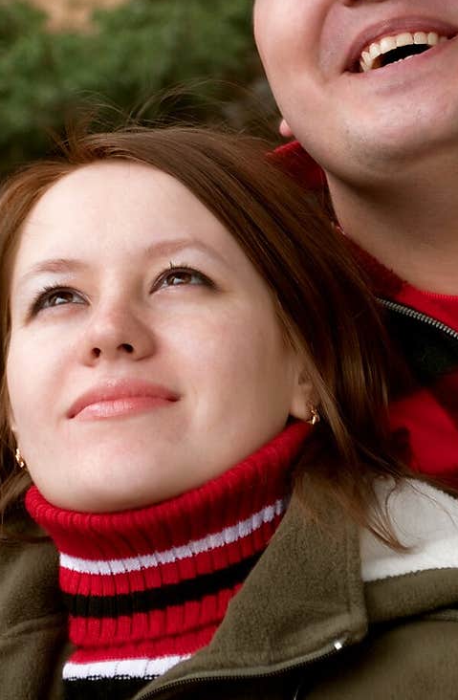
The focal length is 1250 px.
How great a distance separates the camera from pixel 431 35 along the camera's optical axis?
7.03 feet

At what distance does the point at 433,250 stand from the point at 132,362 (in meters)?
0.80

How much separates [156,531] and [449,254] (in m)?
0.90

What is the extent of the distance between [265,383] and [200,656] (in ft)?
1.30

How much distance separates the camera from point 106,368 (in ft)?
5.50

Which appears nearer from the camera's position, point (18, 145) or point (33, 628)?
point (33, 628)

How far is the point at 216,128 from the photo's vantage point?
2187 mm

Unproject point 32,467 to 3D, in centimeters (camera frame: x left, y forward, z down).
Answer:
(27, 176, 16)

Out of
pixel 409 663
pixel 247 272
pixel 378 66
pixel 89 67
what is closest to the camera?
pixel 409 663

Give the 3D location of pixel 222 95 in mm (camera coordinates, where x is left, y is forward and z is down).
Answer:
(29, 5176, -1061)

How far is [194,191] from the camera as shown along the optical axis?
6.12 feet

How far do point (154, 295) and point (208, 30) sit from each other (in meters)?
3.51

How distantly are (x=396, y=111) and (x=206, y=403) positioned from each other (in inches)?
27.1

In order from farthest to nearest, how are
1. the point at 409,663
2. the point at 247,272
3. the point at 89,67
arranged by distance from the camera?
the point at 89,67, the point at 247,272, the point at 409,663

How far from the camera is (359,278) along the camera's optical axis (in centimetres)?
207

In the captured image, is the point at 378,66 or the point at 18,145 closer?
the point at 378,66

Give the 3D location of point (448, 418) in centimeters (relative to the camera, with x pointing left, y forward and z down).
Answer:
(-36, 206, 11)

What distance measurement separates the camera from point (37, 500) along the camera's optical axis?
5.83 feet

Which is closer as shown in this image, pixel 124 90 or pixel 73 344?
pixel 73 344

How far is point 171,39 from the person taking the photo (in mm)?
4880

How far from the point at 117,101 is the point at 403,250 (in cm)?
280

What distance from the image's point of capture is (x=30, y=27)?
5348 mm

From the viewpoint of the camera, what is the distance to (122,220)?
5.95ft
